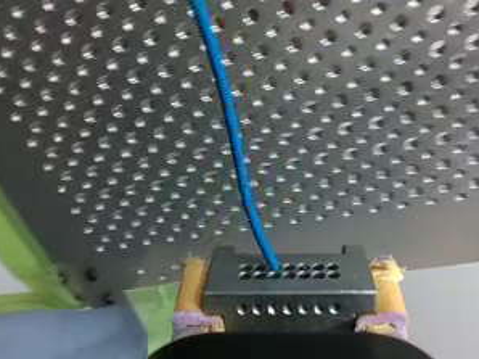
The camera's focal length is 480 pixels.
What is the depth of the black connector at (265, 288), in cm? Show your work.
True size ~ 3.4 cm
Edge pixels: (204, 288), (372, 288)
Size in the image = 372 - 204 = 168 px
Distance = focal length * true size / size in the image = 480 * 3.4 / 168 = 9.7 cm
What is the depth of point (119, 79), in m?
0.298
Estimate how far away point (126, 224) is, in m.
0.371
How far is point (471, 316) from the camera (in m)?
0.424
